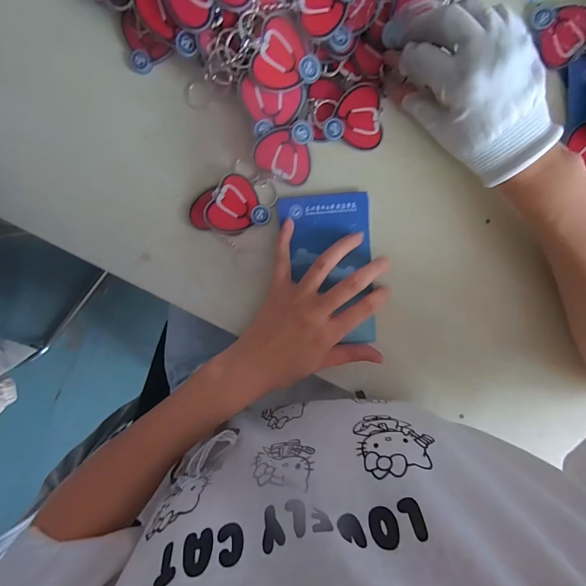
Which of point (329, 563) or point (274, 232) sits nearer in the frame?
point (329, 563)

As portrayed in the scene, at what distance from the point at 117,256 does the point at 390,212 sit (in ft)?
0.84

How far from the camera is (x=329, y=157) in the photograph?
28.2 centimetres

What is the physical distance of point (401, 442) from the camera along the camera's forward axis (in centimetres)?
21.7

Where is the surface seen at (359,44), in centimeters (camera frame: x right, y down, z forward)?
(5.7, -21.0, 26.7)

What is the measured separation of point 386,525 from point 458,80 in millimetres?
282

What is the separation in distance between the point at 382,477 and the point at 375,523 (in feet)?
0.08

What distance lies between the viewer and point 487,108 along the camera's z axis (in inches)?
8.48

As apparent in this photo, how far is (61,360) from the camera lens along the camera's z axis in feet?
3.36

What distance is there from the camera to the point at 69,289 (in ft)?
3.81

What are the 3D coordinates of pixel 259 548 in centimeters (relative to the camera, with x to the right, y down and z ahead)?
(-1.9, 14.4, 18.6)

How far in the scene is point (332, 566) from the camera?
157mm

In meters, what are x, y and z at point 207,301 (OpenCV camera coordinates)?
(-0.080, 0.008, 0.305)

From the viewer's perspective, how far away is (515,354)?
0.970ft

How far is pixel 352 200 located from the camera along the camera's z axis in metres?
0.29

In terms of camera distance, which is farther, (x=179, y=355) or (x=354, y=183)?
(x=179, y=355)

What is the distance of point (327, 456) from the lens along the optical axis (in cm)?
22.8

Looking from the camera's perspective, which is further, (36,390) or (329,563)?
(36,390)

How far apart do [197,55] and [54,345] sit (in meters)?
1.06

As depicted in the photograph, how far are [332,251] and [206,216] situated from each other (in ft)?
0.38

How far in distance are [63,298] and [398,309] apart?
1235 millimetres

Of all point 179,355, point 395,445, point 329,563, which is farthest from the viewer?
point 179,355

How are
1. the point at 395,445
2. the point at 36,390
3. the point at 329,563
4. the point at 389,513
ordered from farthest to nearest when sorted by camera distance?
the point at 36,390 > the point at 395,445 > the point at 389,513 > the point at 329,563
